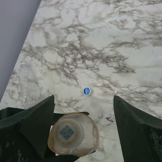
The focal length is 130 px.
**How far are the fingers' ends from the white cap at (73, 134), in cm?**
3.9

